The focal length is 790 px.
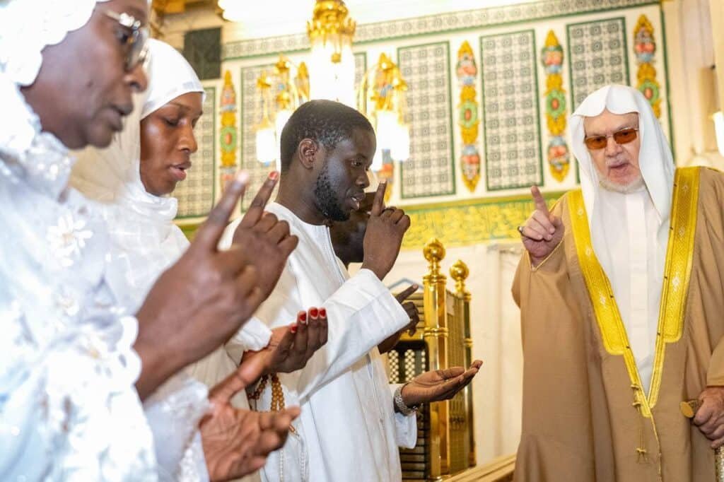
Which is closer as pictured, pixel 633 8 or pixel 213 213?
pixel 213 213

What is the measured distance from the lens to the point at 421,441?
4.12 m

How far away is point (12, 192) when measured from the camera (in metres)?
1.21

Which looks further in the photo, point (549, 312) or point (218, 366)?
point (549, 312)

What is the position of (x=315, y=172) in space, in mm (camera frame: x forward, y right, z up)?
(2527, -147, 219)

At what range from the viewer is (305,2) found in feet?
30.4

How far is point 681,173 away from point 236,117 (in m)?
6.67

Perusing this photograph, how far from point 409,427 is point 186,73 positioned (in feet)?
4.55

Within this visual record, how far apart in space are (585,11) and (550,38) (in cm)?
47

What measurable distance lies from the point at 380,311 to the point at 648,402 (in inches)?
53.3

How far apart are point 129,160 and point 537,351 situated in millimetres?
1809

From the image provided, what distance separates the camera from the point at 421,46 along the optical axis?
29.0 feet

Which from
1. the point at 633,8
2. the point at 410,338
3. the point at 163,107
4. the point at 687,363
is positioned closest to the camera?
the point at 163,107

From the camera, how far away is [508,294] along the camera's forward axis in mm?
8031

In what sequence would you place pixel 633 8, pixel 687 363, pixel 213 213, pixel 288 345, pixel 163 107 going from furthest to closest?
pixel 633 8 → pixel 687 363 → pixel 163 107 → pixel 288 345 → pixel 213 213

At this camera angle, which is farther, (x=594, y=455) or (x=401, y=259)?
(x=401, y=259)

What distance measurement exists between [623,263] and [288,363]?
1.87m

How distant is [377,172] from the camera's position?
26.5 feet

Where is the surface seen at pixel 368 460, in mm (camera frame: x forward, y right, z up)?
(2113, 16, -584)

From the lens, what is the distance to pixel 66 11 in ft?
4.17

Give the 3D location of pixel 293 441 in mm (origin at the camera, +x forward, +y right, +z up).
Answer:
(2051, -176, -518)

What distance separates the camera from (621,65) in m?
8.28

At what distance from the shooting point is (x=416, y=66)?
8.79 meters
